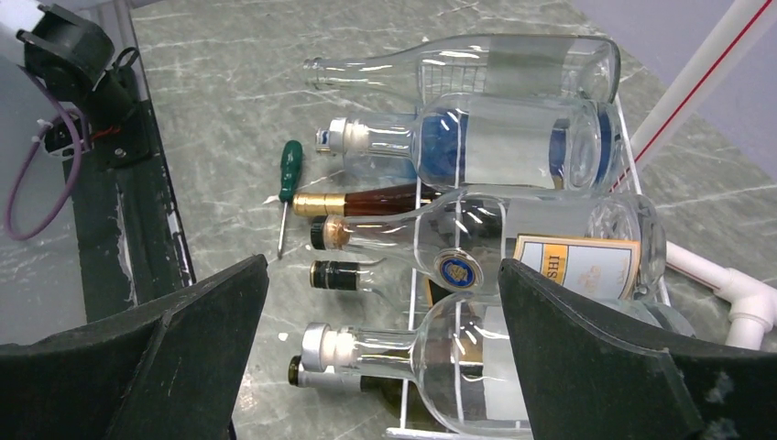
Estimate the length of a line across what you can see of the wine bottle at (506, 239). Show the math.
True size ≈ 25.4 cm
Endpoints: (312, 228), (665, 248)
Apparent size = √((665 − 312)² + (248 − 228)²) = 354 px
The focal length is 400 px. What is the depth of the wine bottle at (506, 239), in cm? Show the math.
Distance from the camera = focal length × true size / apparent size = 400 × 25.4 / 354 = 28.7 cm
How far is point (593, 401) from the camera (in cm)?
7.6
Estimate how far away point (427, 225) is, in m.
0.299
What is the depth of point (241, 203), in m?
0.512
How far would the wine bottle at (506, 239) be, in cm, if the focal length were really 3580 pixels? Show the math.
Distance from the camera = focal length × true size / apparent size = 3580 × 25.4 / 354 = 256.9 cm
